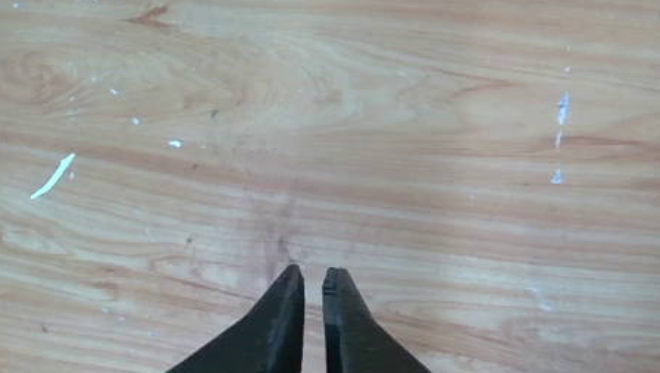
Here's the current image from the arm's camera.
How far is the spot at pixel (x=632, y=325) located from the spot at pixel (x=613, y=282) (m)?
0.020 meters
How far is the spot at pixel (x=46, y=134) located from the spot at pixel (x=63, y=370) (m)?
0.126 meters
How far is the spot at pixel (x=656, y=165) located from the spot at pixel (x=522, y=11) (m)?
0.094 meters
